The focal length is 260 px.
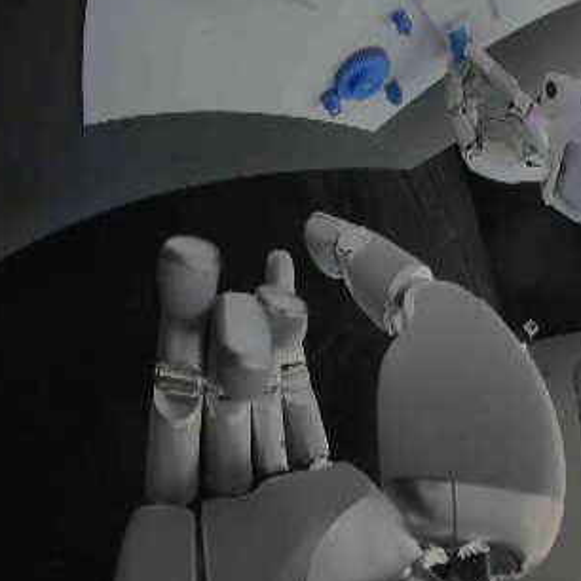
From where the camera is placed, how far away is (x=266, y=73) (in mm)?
200

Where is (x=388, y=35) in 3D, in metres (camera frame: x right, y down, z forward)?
(0.084, -0.199, 0.191)

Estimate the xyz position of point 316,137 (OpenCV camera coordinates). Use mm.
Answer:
(34, -185, 366)

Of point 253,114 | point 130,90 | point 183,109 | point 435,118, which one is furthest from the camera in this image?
point 435,118

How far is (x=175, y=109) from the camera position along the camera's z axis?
192 mm

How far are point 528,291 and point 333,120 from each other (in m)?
3.352

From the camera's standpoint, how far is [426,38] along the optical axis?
20.2 centimetres

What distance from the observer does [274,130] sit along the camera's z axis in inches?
11.86

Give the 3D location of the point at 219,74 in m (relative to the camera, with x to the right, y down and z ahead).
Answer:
(-0.061, -0.139, 0.181)

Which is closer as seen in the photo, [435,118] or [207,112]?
[207,112]

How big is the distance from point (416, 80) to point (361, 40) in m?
0.141

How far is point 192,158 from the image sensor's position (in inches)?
10.88

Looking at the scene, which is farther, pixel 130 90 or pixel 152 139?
pixel 152 139

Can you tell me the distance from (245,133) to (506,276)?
11.120 feet

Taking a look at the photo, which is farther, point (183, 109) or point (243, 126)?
point (243, 126)

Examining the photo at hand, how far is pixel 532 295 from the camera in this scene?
2.194 meters

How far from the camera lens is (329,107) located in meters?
0.254

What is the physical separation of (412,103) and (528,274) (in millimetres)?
3148

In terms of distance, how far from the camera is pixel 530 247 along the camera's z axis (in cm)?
210.0

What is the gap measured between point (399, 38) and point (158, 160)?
262 millimetres

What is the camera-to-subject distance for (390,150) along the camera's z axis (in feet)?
1.818

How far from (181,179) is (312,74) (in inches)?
7.25

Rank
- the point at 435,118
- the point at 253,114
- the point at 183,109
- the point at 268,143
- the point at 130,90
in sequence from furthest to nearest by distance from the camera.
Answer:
the point at 435,118 → the point at 268,143 → the point at 253,114 → the point at 183,109 → the point at 130,90
